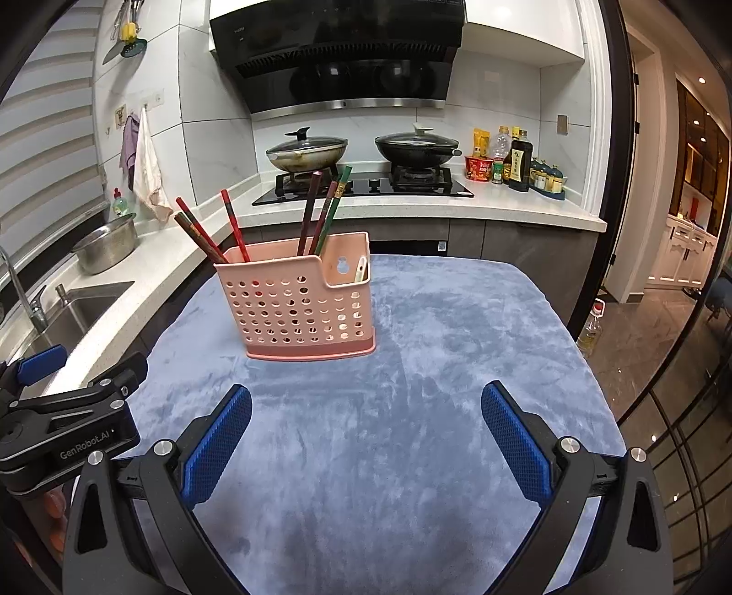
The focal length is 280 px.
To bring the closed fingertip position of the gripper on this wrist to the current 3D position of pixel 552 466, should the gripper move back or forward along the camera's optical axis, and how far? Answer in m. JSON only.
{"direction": "back", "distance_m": 0.075}

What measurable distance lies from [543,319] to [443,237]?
1.698ft

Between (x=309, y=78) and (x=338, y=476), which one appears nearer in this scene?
(x=338, y=476)

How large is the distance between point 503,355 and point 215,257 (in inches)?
15.13

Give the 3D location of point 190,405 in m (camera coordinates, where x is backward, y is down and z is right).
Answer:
(-0.302, 0.127, -0.232)

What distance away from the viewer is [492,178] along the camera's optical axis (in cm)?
109.4

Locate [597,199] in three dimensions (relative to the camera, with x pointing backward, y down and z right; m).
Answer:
(-0.767, -0.419, 0.889)

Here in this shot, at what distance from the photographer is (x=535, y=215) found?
2.533ft

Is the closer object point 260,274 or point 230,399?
point 230,399

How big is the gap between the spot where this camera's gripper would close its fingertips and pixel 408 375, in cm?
21.5

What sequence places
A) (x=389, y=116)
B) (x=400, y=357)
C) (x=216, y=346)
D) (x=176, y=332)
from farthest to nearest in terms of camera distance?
(x=389, y=116) > (x=176, y=332) > (x=216, y=346) > (x=400, y=357)

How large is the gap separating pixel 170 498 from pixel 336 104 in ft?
4.450

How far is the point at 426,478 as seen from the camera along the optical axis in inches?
9.01

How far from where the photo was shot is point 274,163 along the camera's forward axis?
0.927 metres

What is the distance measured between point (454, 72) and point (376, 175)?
0.678m

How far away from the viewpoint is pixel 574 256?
2.803ft

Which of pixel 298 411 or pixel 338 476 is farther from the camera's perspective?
pixel 298 411

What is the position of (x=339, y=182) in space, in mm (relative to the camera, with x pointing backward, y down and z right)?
(-287, -136, -30)

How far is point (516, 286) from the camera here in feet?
1.589

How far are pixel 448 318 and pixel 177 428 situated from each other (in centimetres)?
40.6

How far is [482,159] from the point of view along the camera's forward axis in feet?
3.416

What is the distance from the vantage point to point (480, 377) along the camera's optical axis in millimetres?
317

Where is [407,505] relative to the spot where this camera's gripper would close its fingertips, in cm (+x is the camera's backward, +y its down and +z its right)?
(-7.9, 14.2, 3.5)

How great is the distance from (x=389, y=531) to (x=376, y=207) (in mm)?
775

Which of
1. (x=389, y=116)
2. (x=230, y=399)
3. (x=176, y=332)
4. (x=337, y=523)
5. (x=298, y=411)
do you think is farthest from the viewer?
(x=389, y=116)

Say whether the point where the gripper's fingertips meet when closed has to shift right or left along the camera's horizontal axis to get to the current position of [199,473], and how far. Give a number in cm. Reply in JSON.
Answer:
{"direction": "left", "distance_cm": 4.9}

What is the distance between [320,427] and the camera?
28.5cm
